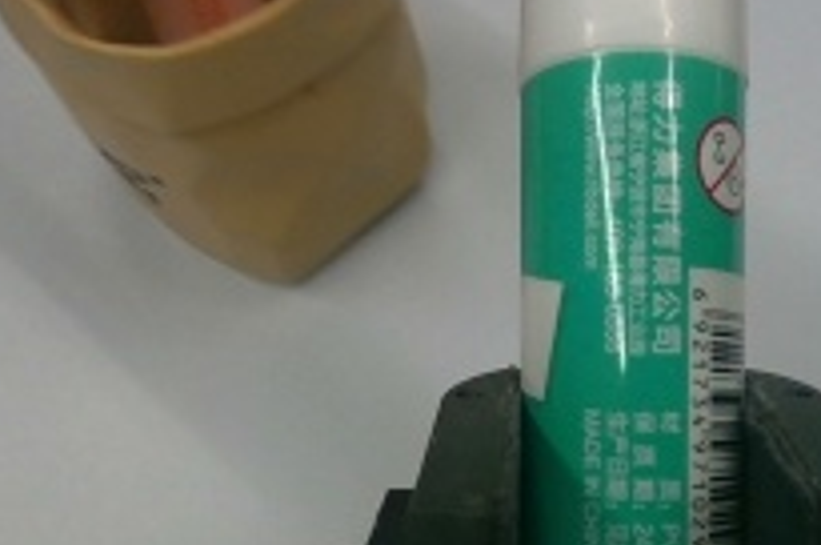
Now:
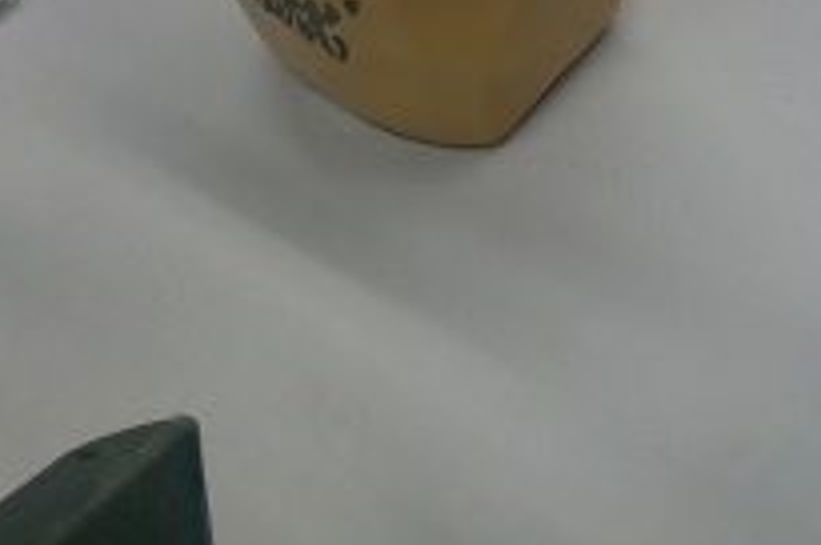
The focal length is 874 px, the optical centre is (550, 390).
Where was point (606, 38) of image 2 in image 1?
[414, 194]
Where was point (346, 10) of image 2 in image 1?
[154, 182]
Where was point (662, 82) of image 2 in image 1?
[449, 245]
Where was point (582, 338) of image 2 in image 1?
[329, 479]
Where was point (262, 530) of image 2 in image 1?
out of view
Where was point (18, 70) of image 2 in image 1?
out of view
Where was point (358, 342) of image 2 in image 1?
[142, 449]
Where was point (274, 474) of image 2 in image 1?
out of view
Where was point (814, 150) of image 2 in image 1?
hidden
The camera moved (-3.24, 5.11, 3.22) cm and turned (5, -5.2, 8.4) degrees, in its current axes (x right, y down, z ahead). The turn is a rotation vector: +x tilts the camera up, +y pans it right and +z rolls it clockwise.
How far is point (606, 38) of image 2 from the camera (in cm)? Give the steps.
In image 1: (414, 194)
Lens distortion: small
With the camera's turn undone = (414, 194) rotated by (-5, 5.2, -8.4) degrees = (475, 290)
Shift in y = 290 − 38 = 252 px
Pixels from centre = 290 − 390 = -100 px
Depth = (focal length × move down − pixels from centre × move ahead) / shift = (874 × 5.11 − (-100) × 3.22) / 252 = (4466.14 − (-322)) / 252 = 4788.14 / 252 = 19.0 cm
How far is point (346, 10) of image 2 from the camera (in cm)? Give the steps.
In image 1: (154, 182)
Lens distortion: small
With the camera's turn undone = (154, 182) rotated by (-5, 5.2, -8.4) degrees = (231, 318)
Shift in y = 318 − 10 = 308 px
Pixels from centre = 318 − 390 = -72 px
Depth = (focal length × move down − pixels from centre × move ahead) / shift = (874 × 5.11 − (-72) × 3.22) / 308 = (4466.14 − (-231.84)) / 308 = 4697.98 / 308 = 15.3 cm
